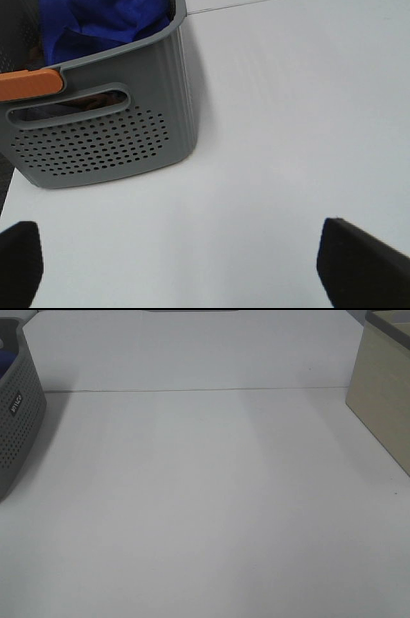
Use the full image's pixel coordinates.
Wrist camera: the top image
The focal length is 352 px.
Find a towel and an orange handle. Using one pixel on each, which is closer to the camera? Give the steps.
Towel: at (95, 21), depth ≈ 57.4 cm
Orange handle: at (4, 85), depth ≈ 30.8 cm
Depths: 30.8 < 57.4
Closer: orange handle
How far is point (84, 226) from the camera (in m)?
0.426
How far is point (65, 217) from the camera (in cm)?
43.8
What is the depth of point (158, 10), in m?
0.551
